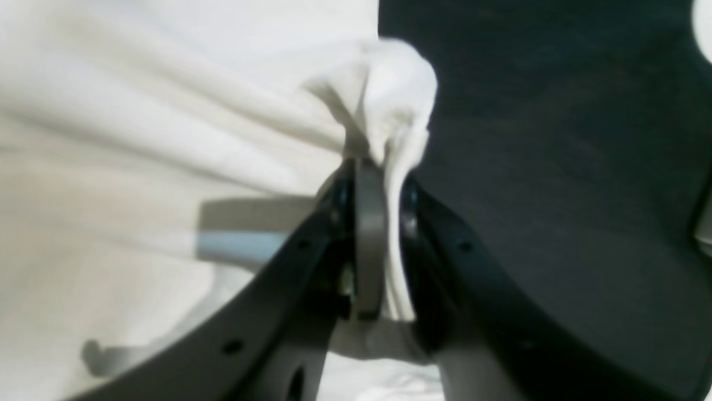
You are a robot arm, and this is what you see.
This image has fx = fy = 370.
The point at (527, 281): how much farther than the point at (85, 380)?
0.043 m
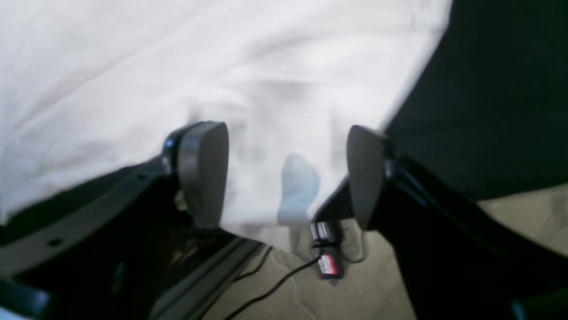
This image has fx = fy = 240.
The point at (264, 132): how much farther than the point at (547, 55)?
0.065 m
